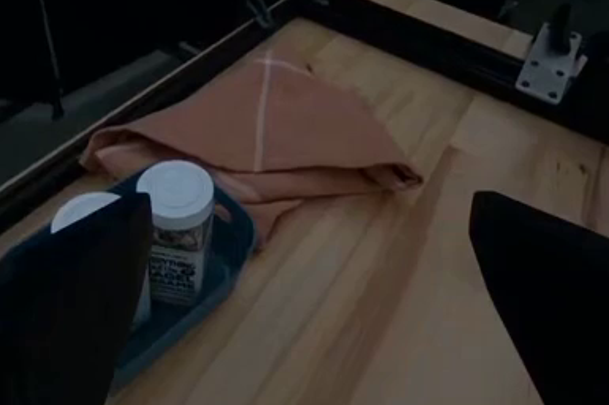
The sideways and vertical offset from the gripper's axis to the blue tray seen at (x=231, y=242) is 3.8cm left and 14.8cm down.
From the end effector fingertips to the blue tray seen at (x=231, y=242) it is 27.2cm.
